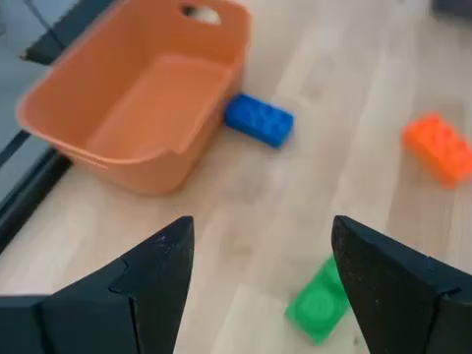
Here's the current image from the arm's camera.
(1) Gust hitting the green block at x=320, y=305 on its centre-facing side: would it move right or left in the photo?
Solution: Right.
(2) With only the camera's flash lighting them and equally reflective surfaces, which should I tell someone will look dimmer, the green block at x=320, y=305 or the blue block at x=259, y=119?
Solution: The blue block.
